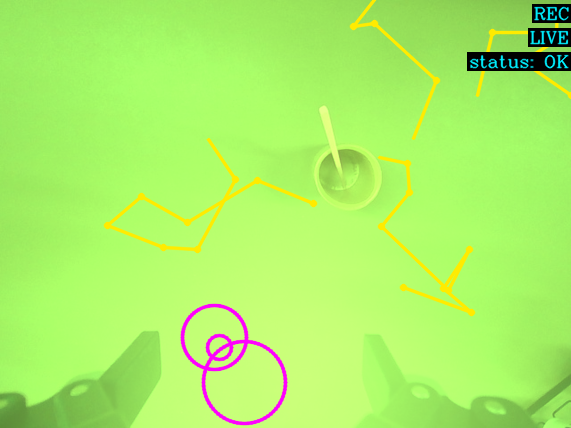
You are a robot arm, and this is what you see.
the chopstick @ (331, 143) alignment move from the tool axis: Right 6.2 cm, up 11.4 cm
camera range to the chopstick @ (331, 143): 38.9 cm
